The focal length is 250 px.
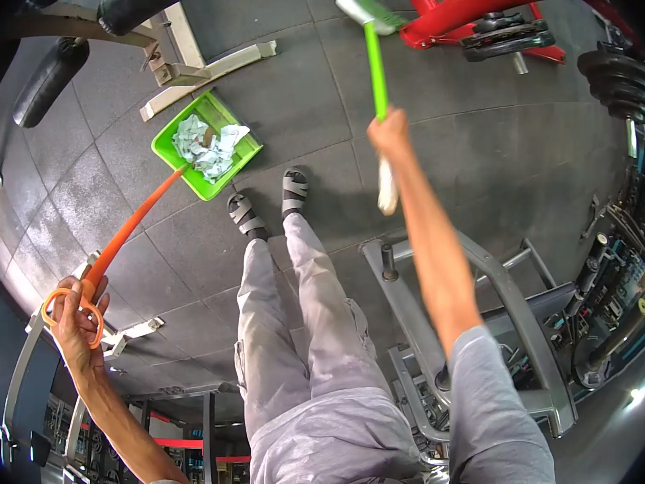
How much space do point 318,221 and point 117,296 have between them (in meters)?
1.312

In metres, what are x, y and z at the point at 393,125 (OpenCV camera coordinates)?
(0.122, -0.201, 0.384)

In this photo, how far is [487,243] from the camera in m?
1.494

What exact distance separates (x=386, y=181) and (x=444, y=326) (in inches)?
9.75

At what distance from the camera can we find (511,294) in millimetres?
746

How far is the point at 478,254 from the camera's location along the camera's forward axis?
0.940 m

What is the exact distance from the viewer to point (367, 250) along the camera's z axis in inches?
46.50

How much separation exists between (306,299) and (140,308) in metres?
1.257

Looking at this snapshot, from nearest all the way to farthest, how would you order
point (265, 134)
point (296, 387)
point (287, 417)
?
point (287, 417)
point (296, 387)
point (265, 134)

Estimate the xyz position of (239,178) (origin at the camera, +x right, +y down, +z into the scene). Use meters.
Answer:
(-0.334, -0.257, 0.948)

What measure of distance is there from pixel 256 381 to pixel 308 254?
40.1 cm

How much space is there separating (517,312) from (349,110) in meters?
0.980

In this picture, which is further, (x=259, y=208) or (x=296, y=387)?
(x=259, y=208)

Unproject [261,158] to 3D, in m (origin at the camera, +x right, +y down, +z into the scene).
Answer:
(-0.235, -0.326, 0.915)

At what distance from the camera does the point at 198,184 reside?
0.803 metres

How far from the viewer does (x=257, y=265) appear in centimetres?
84.3

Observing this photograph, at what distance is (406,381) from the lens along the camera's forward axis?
1690 mm

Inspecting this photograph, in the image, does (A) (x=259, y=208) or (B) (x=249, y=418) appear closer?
(B) (x=249, y=418)

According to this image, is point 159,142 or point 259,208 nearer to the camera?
point 159,142

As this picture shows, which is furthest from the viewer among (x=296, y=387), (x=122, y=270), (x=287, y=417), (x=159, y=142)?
(x=122, y=270)

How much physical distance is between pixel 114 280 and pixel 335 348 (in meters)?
1.352

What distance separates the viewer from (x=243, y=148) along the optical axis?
2.815ft

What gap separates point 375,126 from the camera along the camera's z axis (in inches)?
15.94
